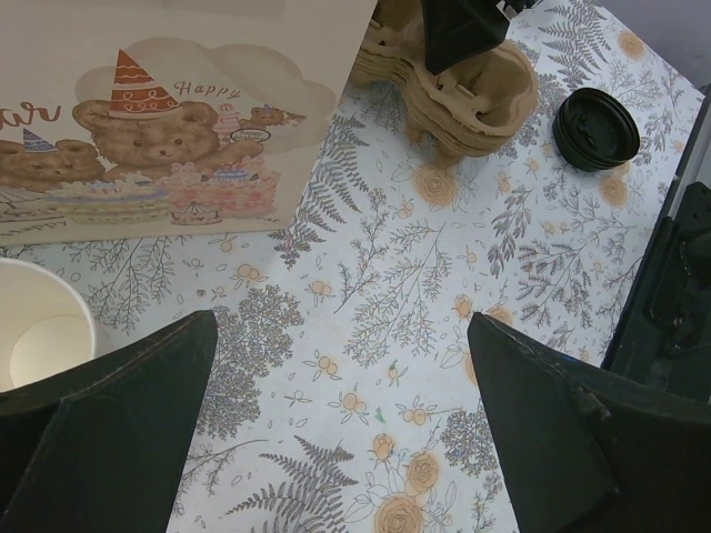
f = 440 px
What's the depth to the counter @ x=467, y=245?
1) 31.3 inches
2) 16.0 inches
2

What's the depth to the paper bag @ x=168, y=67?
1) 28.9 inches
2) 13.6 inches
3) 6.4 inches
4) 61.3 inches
3

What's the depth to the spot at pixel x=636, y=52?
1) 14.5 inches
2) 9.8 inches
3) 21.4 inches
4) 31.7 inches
3

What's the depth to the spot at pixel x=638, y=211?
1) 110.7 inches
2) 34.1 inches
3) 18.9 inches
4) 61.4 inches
3

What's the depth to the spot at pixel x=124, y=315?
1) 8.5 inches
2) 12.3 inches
2

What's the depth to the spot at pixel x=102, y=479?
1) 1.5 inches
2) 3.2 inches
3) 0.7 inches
2

